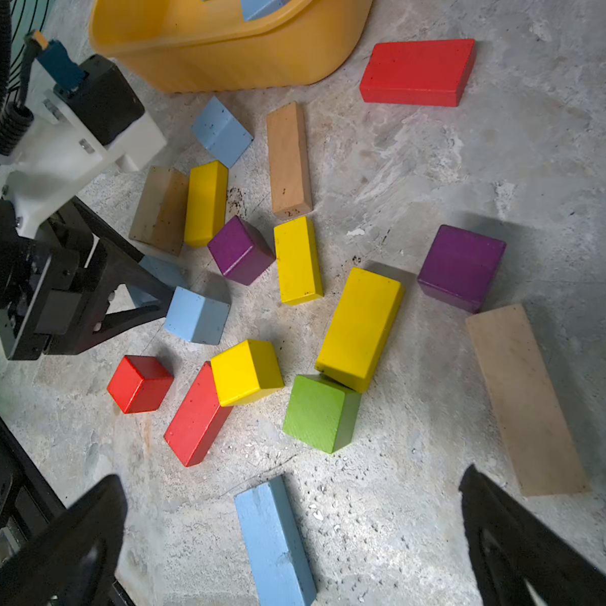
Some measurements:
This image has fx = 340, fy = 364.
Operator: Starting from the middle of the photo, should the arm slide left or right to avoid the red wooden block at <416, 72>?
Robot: Left.
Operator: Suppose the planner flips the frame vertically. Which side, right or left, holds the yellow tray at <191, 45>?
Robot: Left.
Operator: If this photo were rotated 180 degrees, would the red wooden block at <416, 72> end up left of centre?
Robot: Yes.
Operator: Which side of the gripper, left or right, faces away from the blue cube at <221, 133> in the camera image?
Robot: Right.
